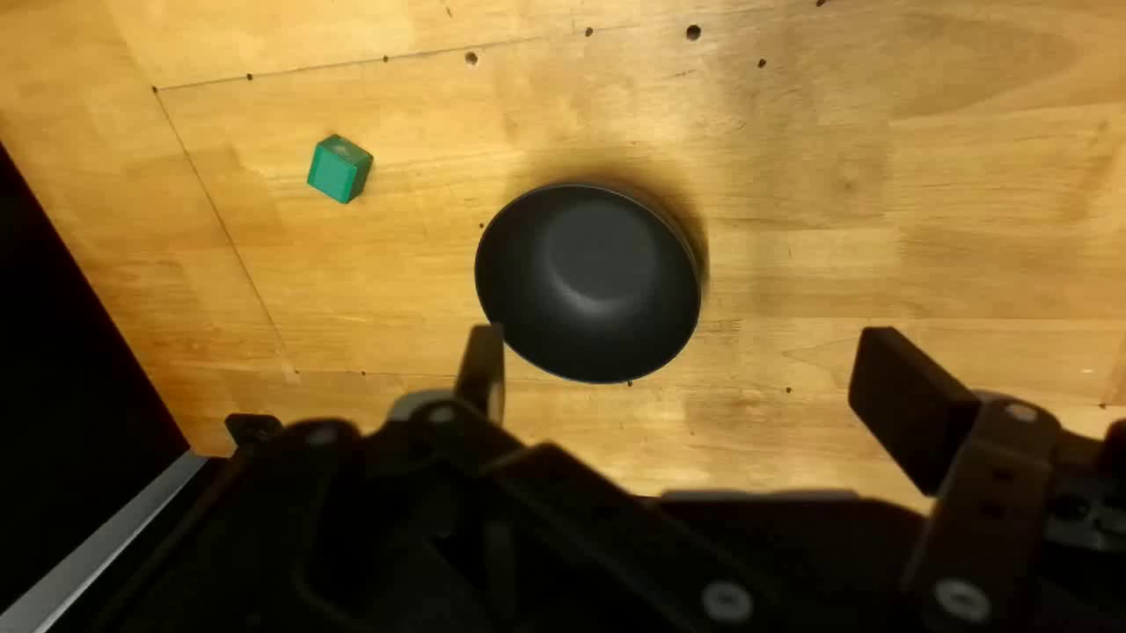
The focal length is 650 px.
Prompt: Width of the black bowl please. Tell me briefly.
Response: The estimated width of the black bowl is 0.172 m.

Prompt: Estimate how far from the lens the black bowl is. Tell me briefly.
Response: From the viewpoint of this photo, the black bowl is 0.535 m away.

